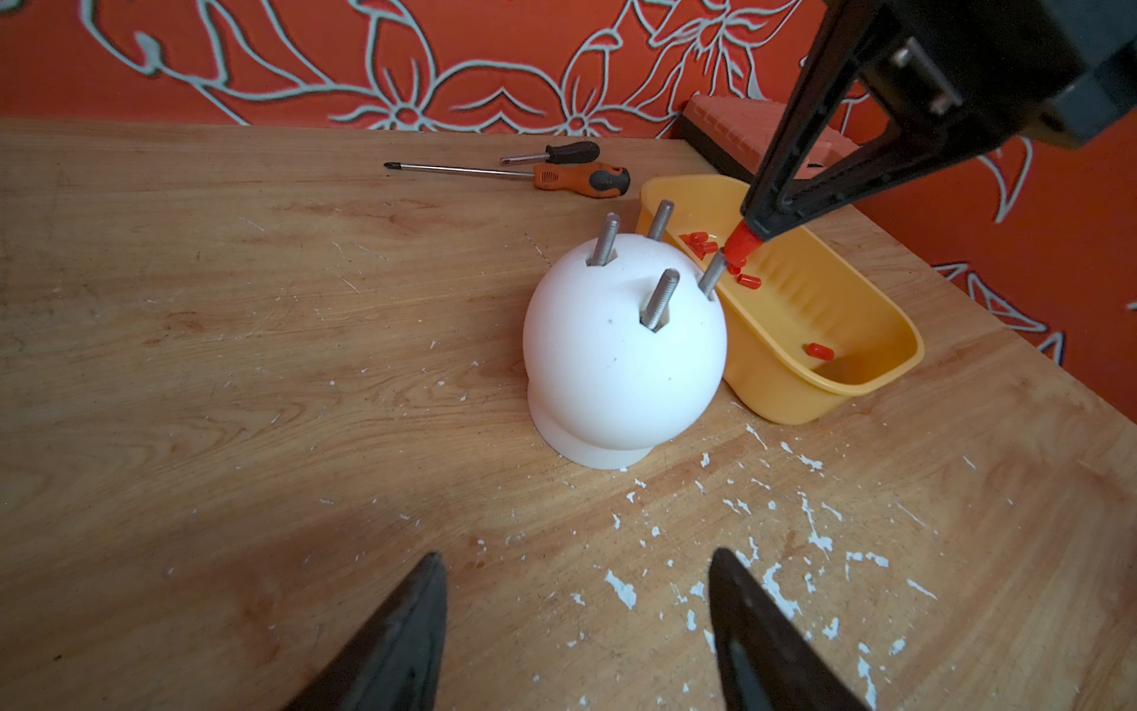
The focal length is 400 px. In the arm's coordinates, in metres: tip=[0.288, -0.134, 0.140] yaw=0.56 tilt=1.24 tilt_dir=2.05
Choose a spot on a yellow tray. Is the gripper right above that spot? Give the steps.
Yellow tray: at (815, 302)
Going straight down, the gripper lands at: (515, 655)
Offset right in the image ~ 0.262 m
Offset up in the image ~ 0.268 m
Image right, in the arm's axes = (cos(yaw), sin(yaw)) = (cos(0.56), sin(0.56)) = (0.847, 0.531)
Image up, in the arm's axes = (-sin(yaw), cos(yaw)) = (-0.531, 0.847)
Move = offset right * image right + offset up * image up = 0.262 * (0.847, 0.531) + 0.268 * (-0.531, 0.847) = (0.080, 0.366) m
Goal = tip + move = (0.288, -0.134) + (0.080, 0.366) = (0.368, 0.232) m
Length of the move = sqrt(0.080**2 + 0.366**2) = 0.375 m
Lined up (within 0.02 m)? 0.375 >= 0.02, so no
